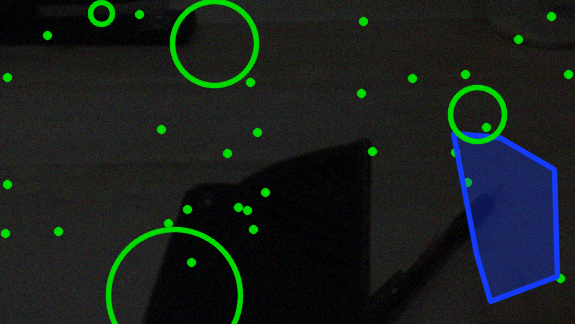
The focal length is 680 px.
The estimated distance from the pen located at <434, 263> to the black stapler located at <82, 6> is 36.6 cm.
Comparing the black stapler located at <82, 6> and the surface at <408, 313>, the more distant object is the black stapler located at <82, 6>.
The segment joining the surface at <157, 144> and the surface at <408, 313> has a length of 21.5 cm.
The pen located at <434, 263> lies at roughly 36.6 cm from the camera.
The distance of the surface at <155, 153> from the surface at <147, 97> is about 6.7 cm.
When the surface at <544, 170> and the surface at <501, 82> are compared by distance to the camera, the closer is the surface at <544, 170>.
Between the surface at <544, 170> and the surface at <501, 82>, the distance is 9.9 cm.
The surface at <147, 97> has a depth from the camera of 51.8 cm.
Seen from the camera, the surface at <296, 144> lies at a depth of 46.0 cm.
